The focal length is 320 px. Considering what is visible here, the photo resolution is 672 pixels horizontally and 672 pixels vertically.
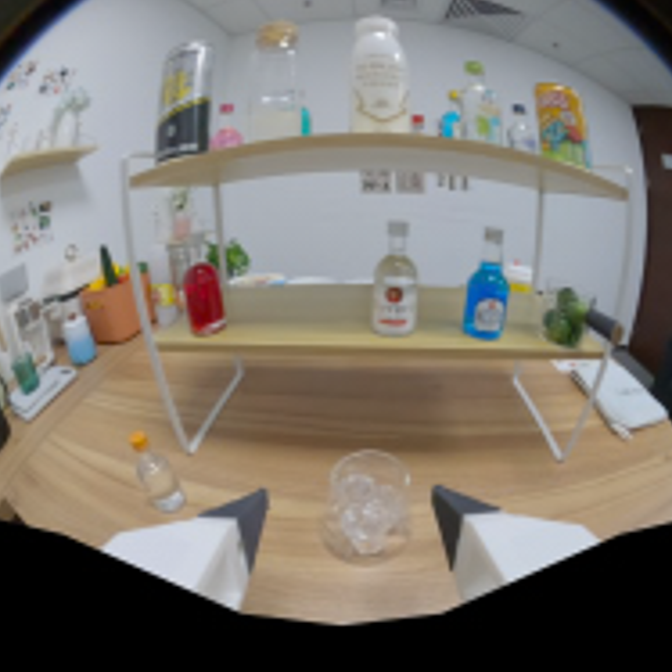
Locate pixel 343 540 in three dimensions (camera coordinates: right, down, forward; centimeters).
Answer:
(0.5, 17.0, 22.1)

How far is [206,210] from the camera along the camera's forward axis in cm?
171.7

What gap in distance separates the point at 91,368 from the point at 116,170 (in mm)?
889

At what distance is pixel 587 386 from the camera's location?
40.7cm

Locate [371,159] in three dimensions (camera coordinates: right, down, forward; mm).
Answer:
(33, -169, 265)

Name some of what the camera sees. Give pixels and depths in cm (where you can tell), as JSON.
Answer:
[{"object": "clear bottle", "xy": [397, 282]}, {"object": "small orange-capped bottle", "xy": [156, 476], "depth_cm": 24.3}, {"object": "wooden bench", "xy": [479, 411], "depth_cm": 41.4}, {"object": "blue bottle", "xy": [486, 289], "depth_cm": 24.5}, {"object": "two-tier shelf", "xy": [371, 339], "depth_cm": 27.0}, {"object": "red bottle", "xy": [203, 296], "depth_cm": 27.7}]

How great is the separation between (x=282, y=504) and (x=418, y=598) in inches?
6.61

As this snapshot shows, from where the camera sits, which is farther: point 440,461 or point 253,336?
point 440,461

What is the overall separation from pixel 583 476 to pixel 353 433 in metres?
0.316

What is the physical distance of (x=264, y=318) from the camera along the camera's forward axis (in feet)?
1.085

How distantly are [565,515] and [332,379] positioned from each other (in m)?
0.405

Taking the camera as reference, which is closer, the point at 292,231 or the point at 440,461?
the point at 440,461

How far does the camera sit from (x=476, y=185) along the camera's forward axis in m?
1.741

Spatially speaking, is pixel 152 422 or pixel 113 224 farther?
pixel 113 224

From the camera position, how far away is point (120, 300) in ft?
2.068

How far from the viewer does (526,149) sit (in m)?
0.262

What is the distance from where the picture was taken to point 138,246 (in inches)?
44.96

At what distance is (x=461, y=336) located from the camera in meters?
0.272
